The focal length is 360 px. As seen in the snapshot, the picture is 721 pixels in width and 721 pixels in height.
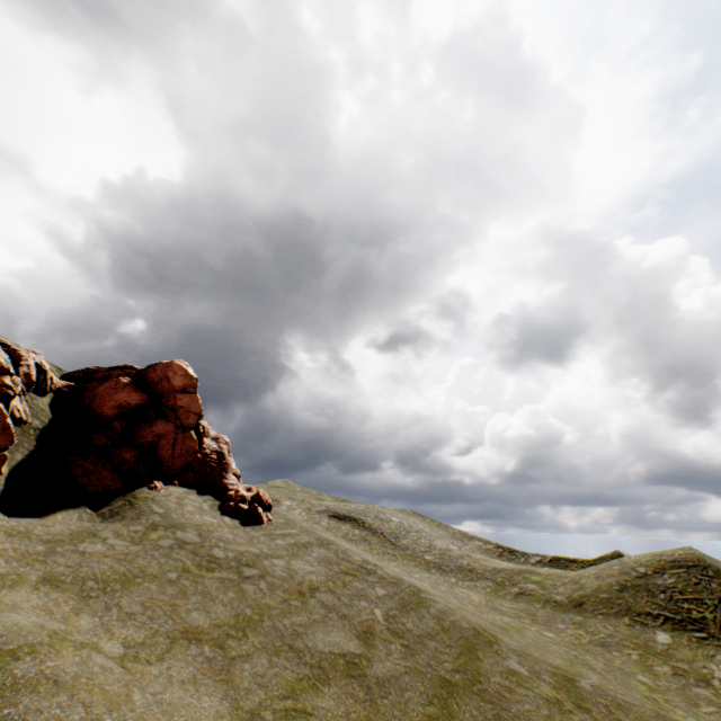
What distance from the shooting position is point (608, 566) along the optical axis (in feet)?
103

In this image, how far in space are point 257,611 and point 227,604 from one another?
114cm

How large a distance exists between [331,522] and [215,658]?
33196mm

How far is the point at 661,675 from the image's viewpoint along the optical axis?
18891 millimetres

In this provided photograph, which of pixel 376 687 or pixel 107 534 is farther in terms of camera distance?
pixel 107 534

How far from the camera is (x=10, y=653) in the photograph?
24.3 ft

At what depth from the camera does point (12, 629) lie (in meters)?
7.99

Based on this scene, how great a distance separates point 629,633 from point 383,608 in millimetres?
18223

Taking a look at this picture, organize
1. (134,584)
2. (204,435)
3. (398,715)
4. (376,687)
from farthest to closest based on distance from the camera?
1. (204,435)
2. (134,584)
3. (376,687)
4. (398,715)

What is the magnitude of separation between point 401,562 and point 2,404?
103ft

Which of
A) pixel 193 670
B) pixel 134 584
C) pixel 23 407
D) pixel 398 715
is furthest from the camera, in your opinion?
pixel 23 407

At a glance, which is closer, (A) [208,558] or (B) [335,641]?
(B) [335,641]

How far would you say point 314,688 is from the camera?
10.8m

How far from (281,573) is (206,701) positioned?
752cm

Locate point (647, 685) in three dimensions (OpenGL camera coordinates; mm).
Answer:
(13781, -15622, -17328)

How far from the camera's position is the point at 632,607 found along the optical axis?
25.2 metres

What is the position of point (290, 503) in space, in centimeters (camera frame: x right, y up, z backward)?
(-945, -1914, -4841)

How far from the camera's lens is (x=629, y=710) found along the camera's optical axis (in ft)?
45.8

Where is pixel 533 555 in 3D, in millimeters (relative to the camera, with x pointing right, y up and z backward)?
(25289, -28583, -52719)

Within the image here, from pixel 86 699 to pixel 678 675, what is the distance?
89.9 feet

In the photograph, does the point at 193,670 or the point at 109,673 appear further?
the point at 193,670

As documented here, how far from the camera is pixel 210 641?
11195mm

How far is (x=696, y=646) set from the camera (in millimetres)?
21172
